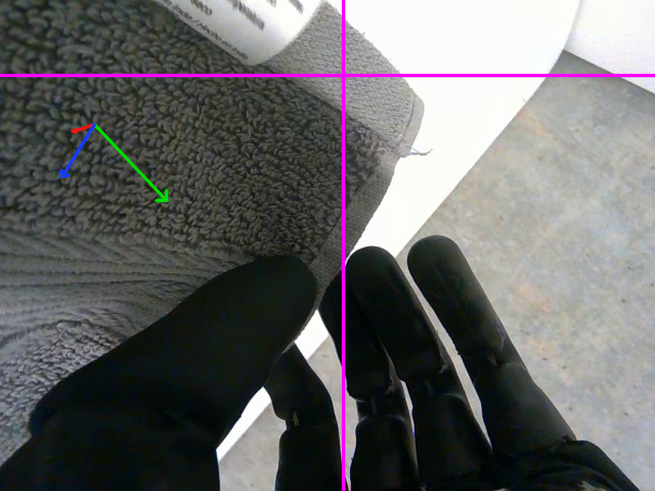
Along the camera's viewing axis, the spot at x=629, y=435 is 40 centimetres out.
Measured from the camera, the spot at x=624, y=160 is 44 centimetres away.
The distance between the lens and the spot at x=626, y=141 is 45 centimetres.
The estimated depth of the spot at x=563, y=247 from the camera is 45 centimetres.
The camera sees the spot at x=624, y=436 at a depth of 40 centimetres.
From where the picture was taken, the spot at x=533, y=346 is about 45 centimetres away.
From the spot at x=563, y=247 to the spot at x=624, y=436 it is 20 centimetres.
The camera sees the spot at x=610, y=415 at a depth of 41 centimetres.
